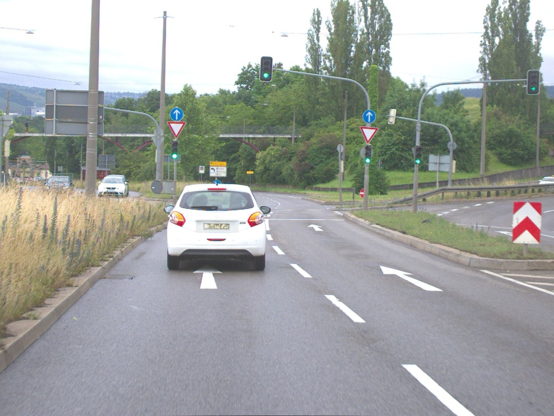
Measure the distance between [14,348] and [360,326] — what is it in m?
4.28

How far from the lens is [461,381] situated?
928cm

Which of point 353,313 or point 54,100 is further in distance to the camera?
point 54,100

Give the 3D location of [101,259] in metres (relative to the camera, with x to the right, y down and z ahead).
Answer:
(-2.80, 0.82, 18.84)

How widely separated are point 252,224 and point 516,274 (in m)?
4.41

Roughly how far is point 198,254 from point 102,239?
2.25 m

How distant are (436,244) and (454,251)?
217 cm

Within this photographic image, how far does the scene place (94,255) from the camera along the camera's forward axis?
18.7 metres

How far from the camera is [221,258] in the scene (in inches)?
779

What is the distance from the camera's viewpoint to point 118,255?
67.7 ft

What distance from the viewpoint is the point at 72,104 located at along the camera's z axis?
40.8 meters

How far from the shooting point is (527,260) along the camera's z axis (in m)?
21.3

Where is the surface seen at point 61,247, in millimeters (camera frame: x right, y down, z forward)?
(-2986, 534, 16397)

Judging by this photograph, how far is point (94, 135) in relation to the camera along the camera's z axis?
133 feet

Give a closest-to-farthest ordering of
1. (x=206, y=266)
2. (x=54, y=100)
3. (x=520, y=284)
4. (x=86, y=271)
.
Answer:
(x=86, y=271) < (x=520, y=284) < (x=206, y=266) < (x=54, y=100)

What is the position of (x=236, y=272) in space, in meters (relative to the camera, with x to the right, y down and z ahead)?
(-0.65, 1.03, 19.20)

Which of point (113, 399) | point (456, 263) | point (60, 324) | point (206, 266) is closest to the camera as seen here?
point (113, 399)

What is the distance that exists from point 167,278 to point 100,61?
23.6 m

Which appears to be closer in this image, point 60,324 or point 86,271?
point 60,324

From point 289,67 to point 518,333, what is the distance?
39.4 metres

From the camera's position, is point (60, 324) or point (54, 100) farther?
point (54, 100)

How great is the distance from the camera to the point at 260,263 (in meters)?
21.4

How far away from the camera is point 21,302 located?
34.2 feet
